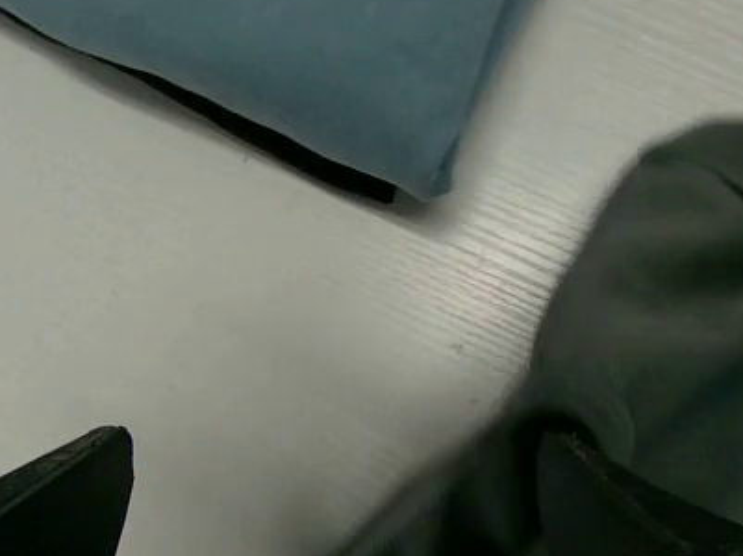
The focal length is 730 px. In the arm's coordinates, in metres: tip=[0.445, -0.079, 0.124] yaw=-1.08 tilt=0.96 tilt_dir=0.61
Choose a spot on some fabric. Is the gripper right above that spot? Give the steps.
Fabric: at (352, 34)
Spot straight below the gripper: (395, 431)
Gap right in the image ≈ -0.004 m
Gap up in the image ≈ 0.110 m
Image right, in the arm's axes = (cos(yaw), sin(yaw)) = (cos(-1.08), sin(-1.08)) = (0.471, -0.882)
Image up, in the arm's axes = (-sin(yaw), cos(yaw)) = (0.882, 0.471)
Move = gap right × image right + gap up × image up = -0.004 × (0.471, -0.882) + 0.110 × (0.882, 0.471) = (0.095, 0.055) m
Target = tip + move = (0.445, -0.079) + (0.095, 0.055) = (0.540, -0.024) m
Length of the move = √(0.095² + 0.055²) = 0.110 m
Lined up (within 0.02 m)? 0.110 ≥ 0.02, so no
